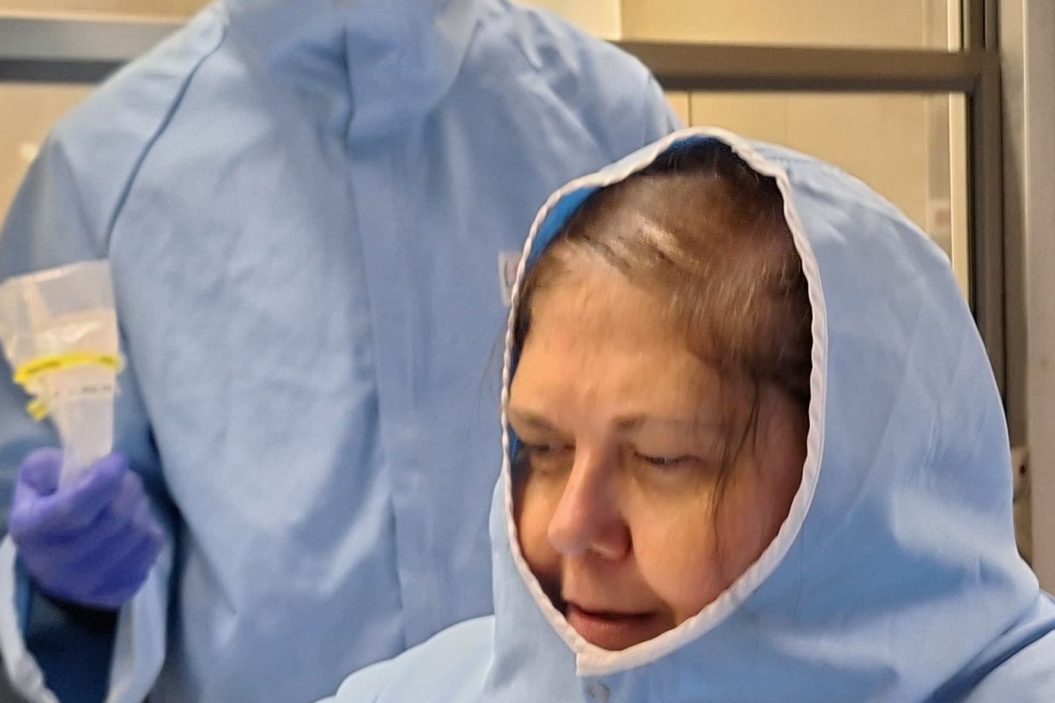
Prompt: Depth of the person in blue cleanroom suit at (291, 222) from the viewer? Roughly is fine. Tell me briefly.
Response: 5 feet or so.

